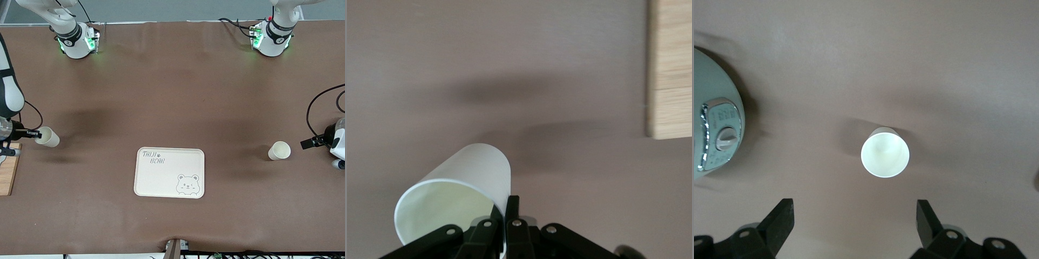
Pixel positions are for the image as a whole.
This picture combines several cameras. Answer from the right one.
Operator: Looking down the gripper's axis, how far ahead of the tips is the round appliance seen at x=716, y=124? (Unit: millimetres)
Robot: It's 158 mm.
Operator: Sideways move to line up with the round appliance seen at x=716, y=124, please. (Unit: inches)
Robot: Just about 8.7 in to the left.
